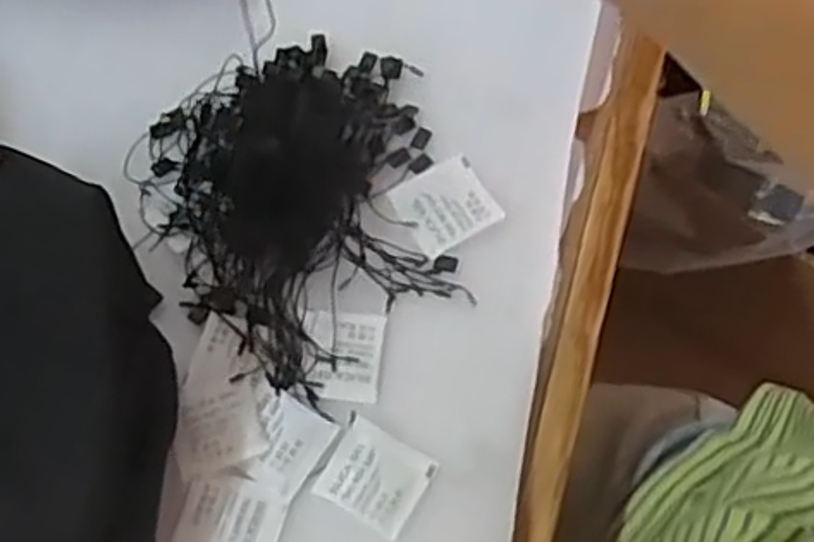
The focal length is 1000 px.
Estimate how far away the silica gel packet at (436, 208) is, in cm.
46.1
